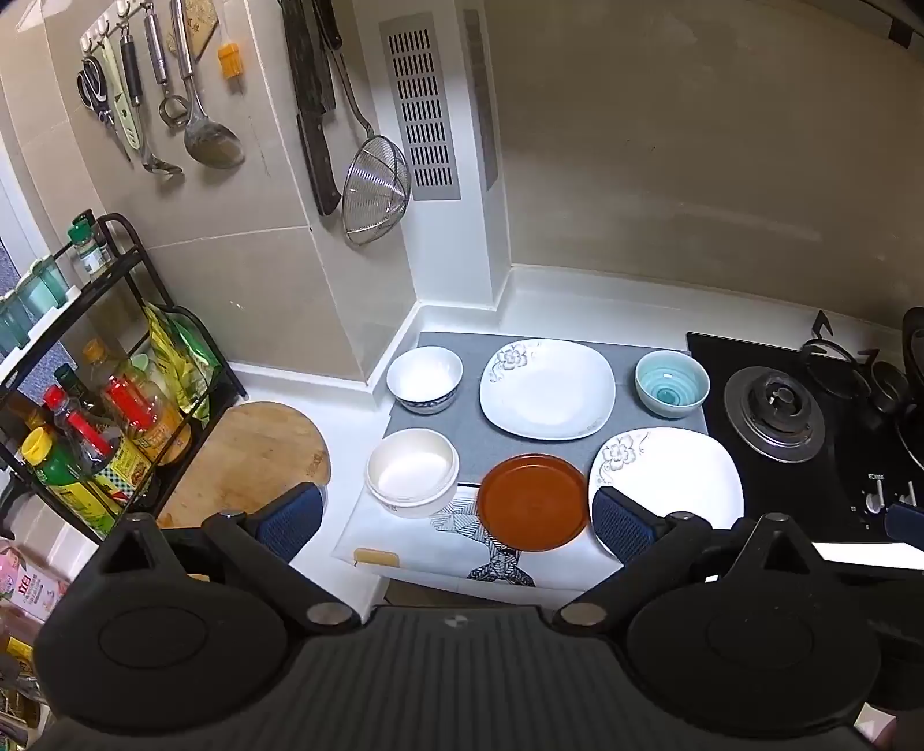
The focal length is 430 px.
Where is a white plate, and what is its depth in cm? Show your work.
Pixel: (543, 389)
Opposite edges: (480, 385), (615, 394)
Size in the image = sqrt((615 - 480)**2 + (394 - 385)**2) = 135 px
Physical size ~ 21.1 cm
Distance = focal length * physical size / size in the image = 430 * 21.1 / 135 = 67.2 cm
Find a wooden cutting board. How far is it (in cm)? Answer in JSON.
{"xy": [264, 447], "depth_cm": 65.7}
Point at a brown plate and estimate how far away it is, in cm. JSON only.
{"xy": [534, 496], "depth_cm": 55.5}
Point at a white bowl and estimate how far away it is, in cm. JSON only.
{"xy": [412, 470], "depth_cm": 60.1}
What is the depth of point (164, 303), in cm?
62.8
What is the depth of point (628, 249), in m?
0.754
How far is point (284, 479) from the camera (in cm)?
61.0
